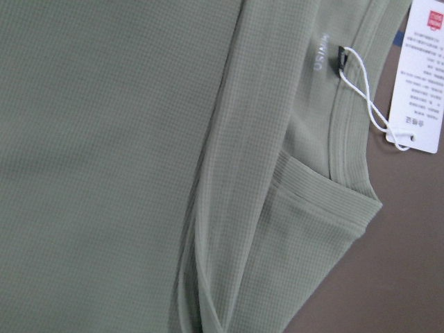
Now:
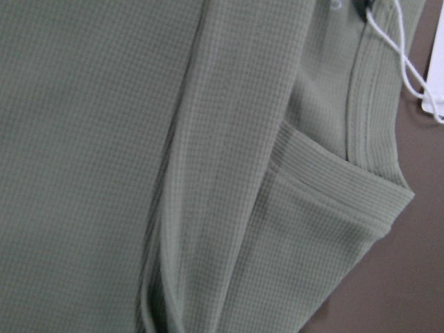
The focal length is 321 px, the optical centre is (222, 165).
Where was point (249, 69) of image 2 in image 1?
[256, 114]
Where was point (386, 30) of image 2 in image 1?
[355, 83]
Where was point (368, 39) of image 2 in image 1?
[342, 90]
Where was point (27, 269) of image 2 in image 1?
[98, 258]
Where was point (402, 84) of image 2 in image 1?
[370, 122]
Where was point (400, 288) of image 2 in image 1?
[377, 279]
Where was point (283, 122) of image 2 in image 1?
[281, 151]
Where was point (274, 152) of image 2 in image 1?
[275, 172]
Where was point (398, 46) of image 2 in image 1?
[365, 94]
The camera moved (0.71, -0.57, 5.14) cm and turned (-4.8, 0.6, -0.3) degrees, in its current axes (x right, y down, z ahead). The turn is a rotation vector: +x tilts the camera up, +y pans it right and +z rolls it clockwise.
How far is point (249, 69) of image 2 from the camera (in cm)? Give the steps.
In image 1: (256, 114)
Lens distortion: small
Corrected for the turn = (256, 114) rotated by (4.8, -0.6, 0.3) degrees = (253, 86)
Parallax in y = 86 - 69 = 17 px
Pixels from centre = 86 - 165 = -79 px
Depth = (focal length * move down - pixels from centre * move ahead) / parallax = (321 * (-0.57) - (-79) * 5.14) / 17 = (-182.97 - (-406.06)) / 17 = 223.09 / 17 = 13.1 cm
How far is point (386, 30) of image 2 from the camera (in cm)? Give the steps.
In image 1: (355, 83)
Lens distortion: small
Corrected for the turn = (355, 83) rotated by (4.8, -0.6, 0.3) degrees = (355, 55)
Parallax in x = 355 - 386 = -31 px
Pixels from centre = 355 - 222 = 133 px
Depth = (focal length * move right - pixels from centre * move ahead) / parallax = (321 * 0.71 - 133 * 5.14) / (-31) = (227.91 - 683.62) / (-31) = -455.71 / (-31) = 14.7 cm
